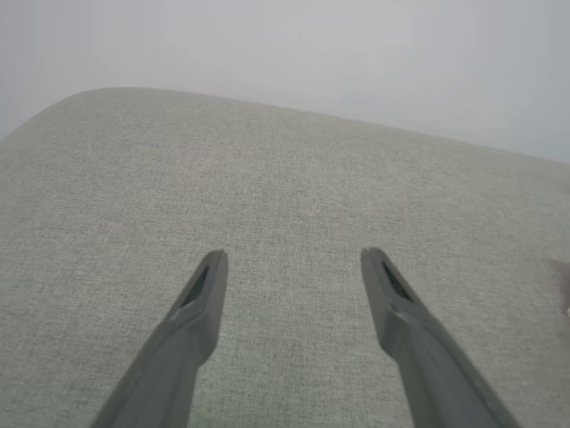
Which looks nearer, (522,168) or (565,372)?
(565,372)

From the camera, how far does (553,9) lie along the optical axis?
42.7 cm

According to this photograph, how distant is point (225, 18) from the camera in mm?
462

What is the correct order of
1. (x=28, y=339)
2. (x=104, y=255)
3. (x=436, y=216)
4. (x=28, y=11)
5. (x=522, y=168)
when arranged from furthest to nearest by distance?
1. (x=28, y=11)
2. (x=522, y=168)
3. (x=436, y=216)
4. (x=104, y=255)
5. (x=28, y=339)

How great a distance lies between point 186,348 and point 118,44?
54.2 centimetres

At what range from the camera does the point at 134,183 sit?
0.842 feet

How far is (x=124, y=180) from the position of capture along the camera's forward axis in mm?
259

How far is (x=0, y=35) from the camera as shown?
460 mm

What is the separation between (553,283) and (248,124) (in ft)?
0.979

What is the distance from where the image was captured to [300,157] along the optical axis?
31.2 centimetres

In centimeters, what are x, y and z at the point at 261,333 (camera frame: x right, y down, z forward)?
(-1.3, 6.4, 17.9)

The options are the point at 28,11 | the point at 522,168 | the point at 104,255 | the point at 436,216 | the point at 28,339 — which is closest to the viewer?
the point at 28,339

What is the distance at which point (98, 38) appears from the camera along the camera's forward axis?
47.5 centimetres

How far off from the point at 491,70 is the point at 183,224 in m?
0.515

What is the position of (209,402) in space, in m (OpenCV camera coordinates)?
(-0.035, 0.086, 0.153)

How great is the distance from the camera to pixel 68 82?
1.672ft

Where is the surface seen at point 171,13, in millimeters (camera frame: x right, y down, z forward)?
(-160, -280, 457)

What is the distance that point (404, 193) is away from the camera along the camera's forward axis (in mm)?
289

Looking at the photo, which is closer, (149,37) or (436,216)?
(436,216)

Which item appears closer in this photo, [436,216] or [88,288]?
[88,288]

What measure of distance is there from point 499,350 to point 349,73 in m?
0.432

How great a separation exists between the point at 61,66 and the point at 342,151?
1.493ft

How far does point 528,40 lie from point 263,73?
0.392 meters
